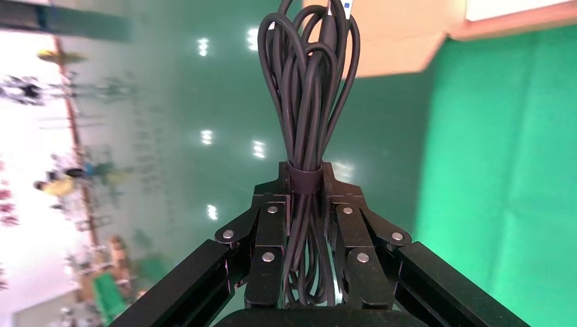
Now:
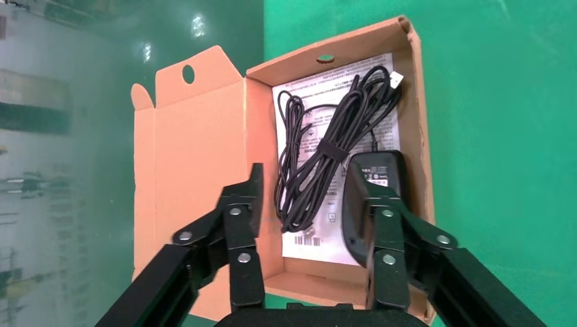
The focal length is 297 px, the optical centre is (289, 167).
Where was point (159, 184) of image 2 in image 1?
out of view
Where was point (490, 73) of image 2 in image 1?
out of view
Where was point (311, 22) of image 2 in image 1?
out of view
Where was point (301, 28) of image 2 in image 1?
out of view
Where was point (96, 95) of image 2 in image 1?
out of view
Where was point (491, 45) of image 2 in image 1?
out of view
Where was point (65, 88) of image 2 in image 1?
out of view
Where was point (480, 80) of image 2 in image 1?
out of view
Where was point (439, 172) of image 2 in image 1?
out of view
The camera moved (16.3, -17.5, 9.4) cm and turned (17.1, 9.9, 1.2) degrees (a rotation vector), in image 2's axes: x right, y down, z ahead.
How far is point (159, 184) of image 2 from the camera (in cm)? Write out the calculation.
Match in image 1: out of view, so can't triangulate
Depth ≈ 45.6 cm
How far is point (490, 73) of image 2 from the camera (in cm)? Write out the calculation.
Match in image 1: out of view, so can't triangulate
Depth ≈ 22.9 cm
